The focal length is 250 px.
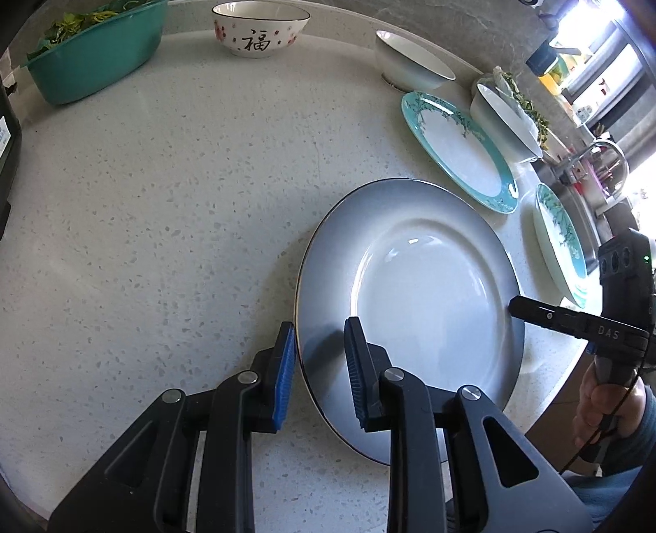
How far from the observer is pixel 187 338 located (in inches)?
4.70

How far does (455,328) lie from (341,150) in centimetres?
17.2

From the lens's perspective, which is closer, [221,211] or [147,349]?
[147,349]

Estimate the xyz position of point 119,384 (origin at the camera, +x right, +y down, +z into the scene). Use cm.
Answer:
(-11.6, 6.6, 9.4)

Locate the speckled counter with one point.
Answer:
(163, 229)

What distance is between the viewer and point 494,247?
0.199 meters

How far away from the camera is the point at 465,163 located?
0.889 feet

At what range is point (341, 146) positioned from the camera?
0.675 ft

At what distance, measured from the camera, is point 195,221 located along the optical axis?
0.467ft

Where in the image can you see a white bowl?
(410, 61)

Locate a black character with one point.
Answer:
(259, 44)

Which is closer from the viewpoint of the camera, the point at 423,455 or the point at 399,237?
the point at 423,455

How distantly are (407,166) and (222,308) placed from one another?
207mm

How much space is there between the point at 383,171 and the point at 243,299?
0.160m

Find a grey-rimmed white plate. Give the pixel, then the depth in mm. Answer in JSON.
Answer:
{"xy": [415, 296], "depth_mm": 165}

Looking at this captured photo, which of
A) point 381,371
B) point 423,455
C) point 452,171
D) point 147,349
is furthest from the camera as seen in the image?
point 452,171

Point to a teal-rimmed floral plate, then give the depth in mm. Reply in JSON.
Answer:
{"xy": [459, 149], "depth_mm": 279}

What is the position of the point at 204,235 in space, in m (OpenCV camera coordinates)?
(-0.075, -0.019, 0.142)

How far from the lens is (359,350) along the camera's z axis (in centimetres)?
8.8

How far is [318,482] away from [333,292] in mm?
120

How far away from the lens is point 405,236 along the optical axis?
17.6 cm

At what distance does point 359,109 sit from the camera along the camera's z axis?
238mm
